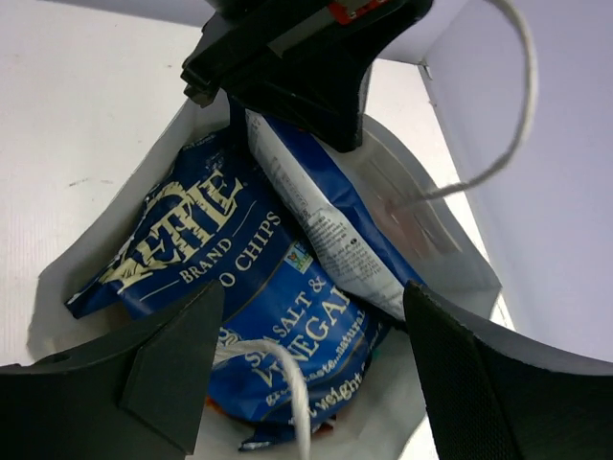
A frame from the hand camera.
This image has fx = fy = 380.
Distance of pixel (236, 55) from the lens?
12.5 centimeters.
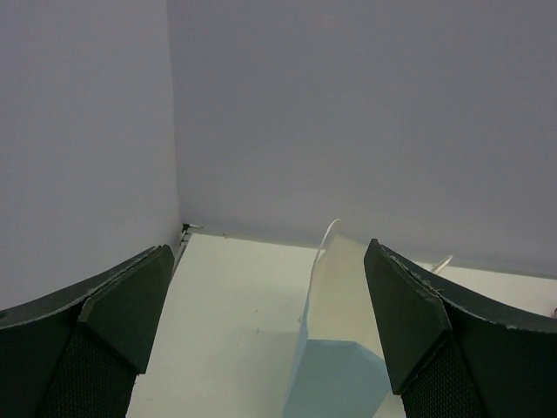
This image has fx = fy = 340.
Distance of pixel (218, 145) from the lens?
79.9 centimeters.
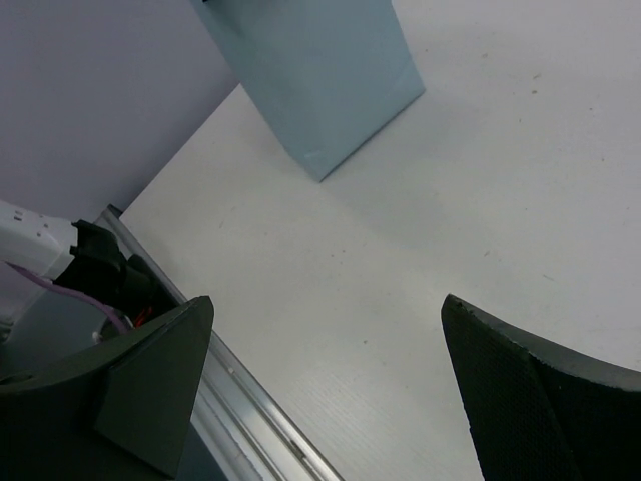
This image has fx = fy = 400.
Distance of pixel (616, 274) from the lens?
34.9 centimeters.
